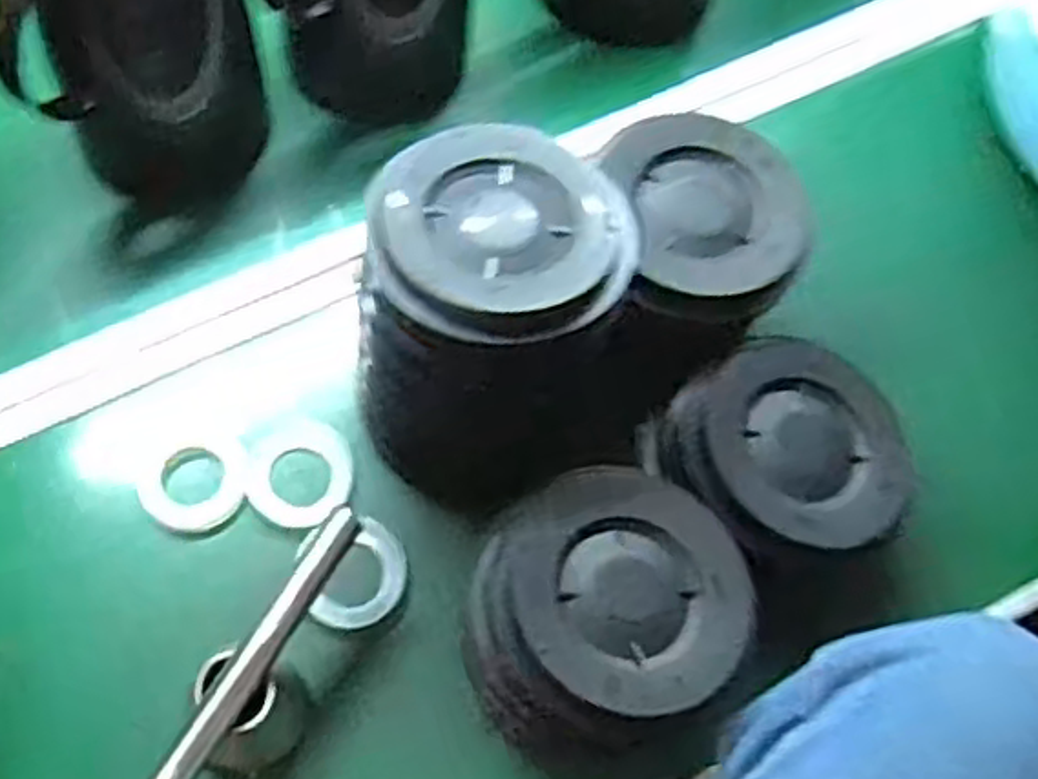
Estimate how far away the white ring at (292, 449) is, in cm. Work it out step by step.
Endpoints: (302, 423), (302, 533)
True size ≈ 6.1 cm
Apparent size = 533 - 423 = 110 px
Focal length ≈ 1080 px
Depth = focal length * true size / apparent size = 1080 * 6.1 / 110 = 59.9 cm
